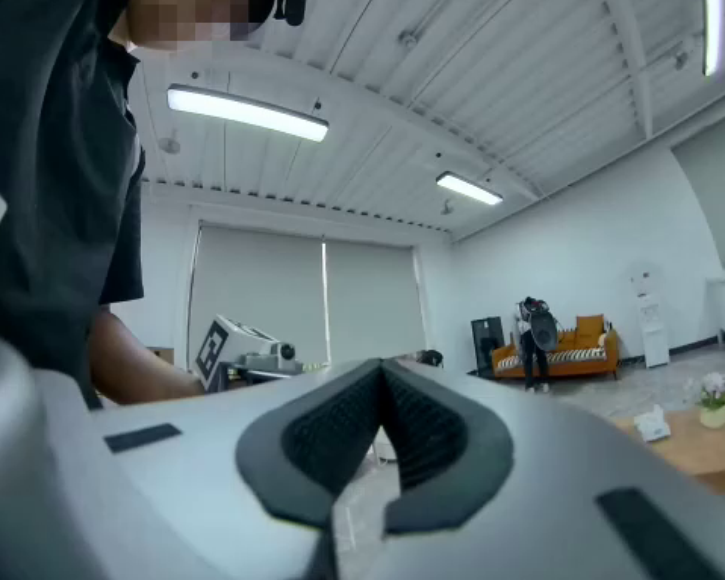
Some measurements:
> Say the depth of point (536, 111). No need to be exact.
Roughly 144 centimeters
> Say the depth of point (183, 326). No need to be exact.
Roughly 233 centimeters
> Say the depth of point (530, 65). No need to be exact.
Roughly 100 centimeters
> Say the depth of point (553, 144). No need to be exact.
Roughly 186 centimeters
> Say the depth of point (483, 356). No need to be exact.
Roughly 365 centimeters
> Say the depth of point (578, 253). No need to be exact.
Roughly 246 centimeters
